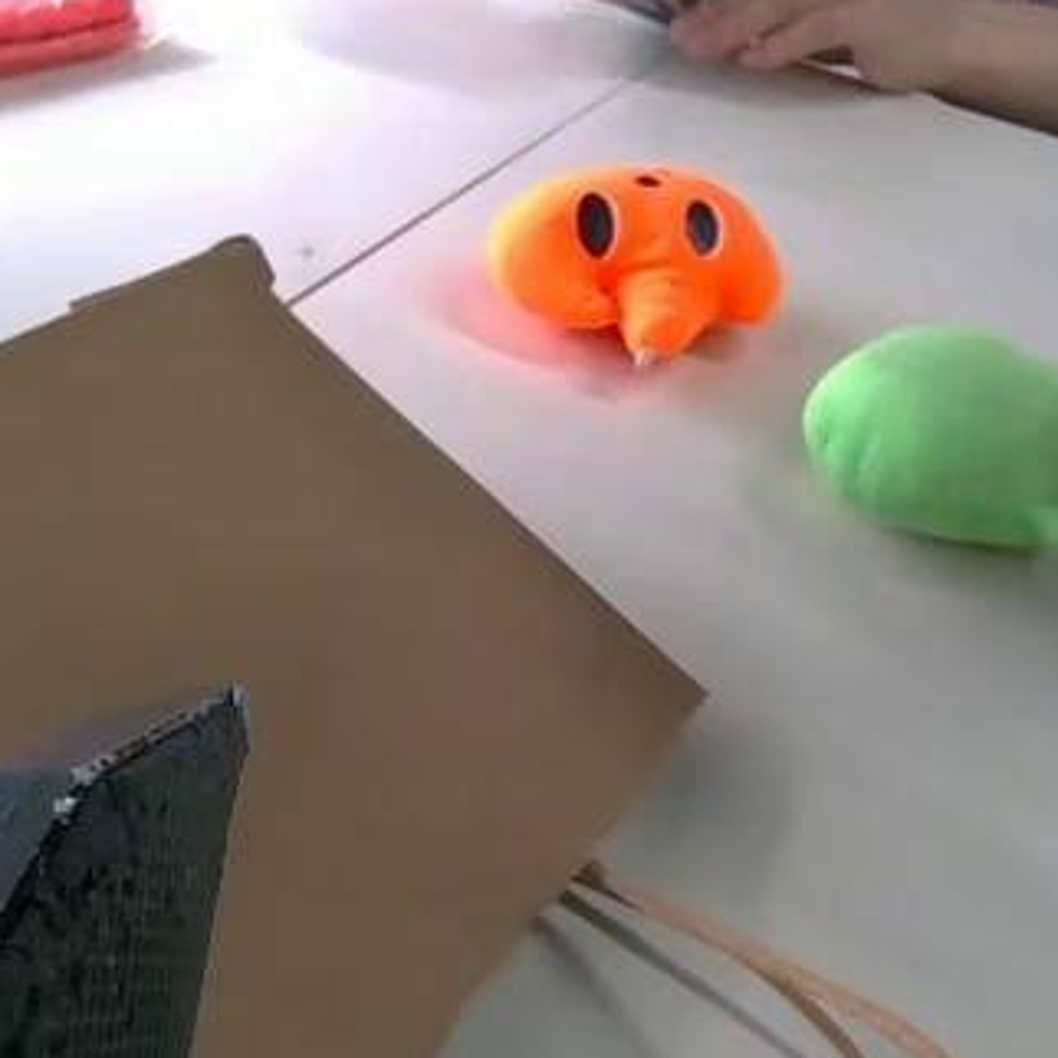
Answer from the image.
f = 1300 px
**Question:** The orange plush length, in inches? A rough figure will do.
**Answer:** About 4 inches.

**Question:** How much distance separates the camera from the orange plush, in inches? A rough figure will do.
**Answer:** About 17 inches.

